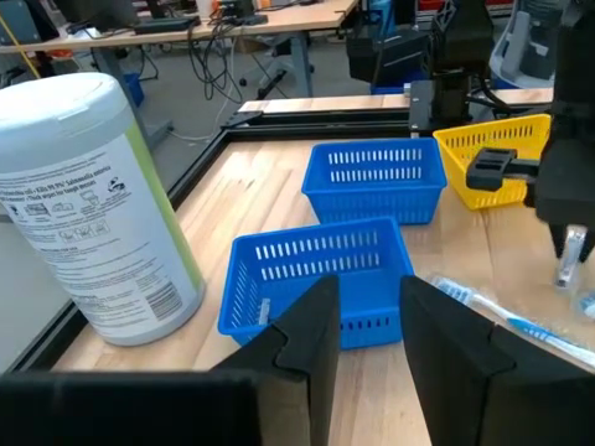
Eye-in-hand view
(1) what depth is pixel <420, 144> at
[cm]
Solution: From the viewpoint of this photo, pixel <420, 144> is 48.2 centimeters away.
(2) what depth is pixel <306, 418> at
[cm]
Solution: From the viewpoint of this photo, pixel <306, 418> is 6.1 centimeters away.
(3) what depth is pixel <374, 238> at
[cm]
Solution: From the viewpoint of this photo, pixel <374, 238> is 37.8 centimeters away.
